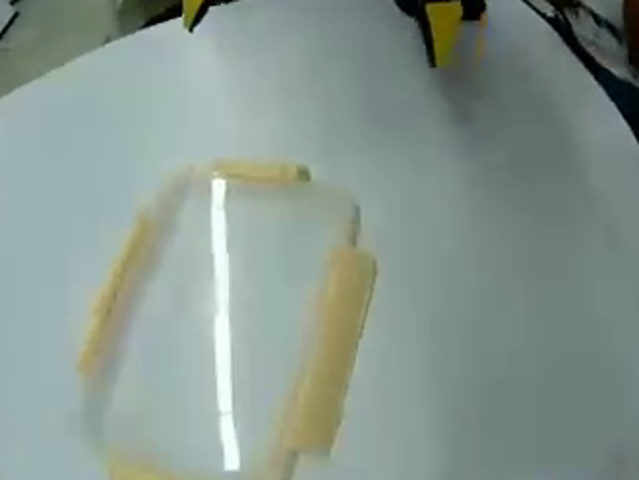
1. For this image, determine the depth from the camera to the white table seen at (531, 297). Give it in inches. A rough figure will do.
Estimated at 9 in.
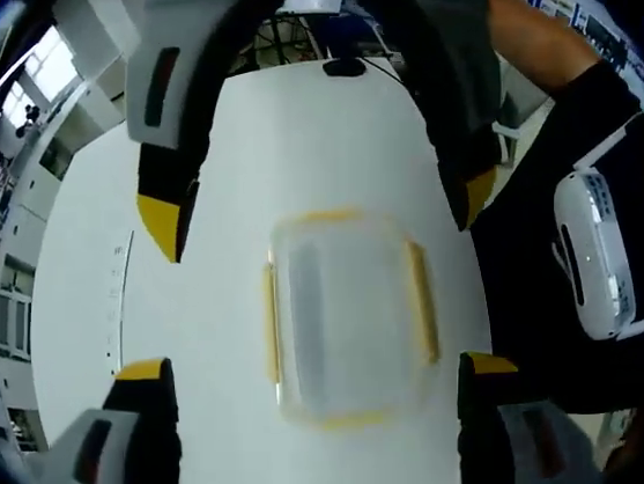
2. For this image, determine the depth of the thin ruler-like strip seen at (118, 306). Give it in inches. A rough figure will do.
Estimated at 12 in.
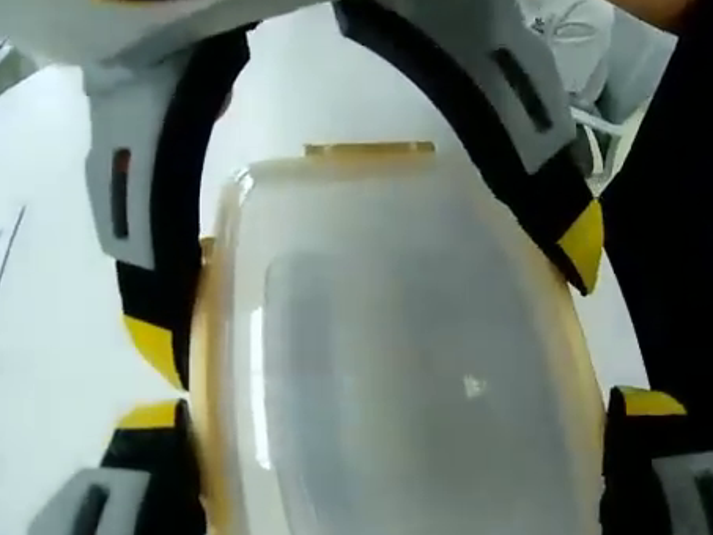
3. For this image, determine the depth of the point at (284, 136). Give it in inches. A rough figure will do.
Estimated at 10 in.
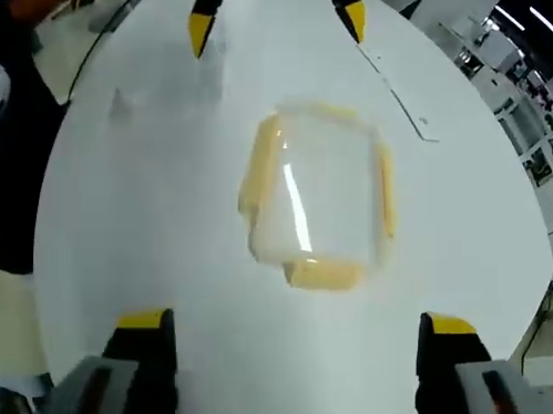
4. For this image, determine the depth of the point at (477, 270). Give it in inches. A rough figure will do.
Estimated at 9 in.
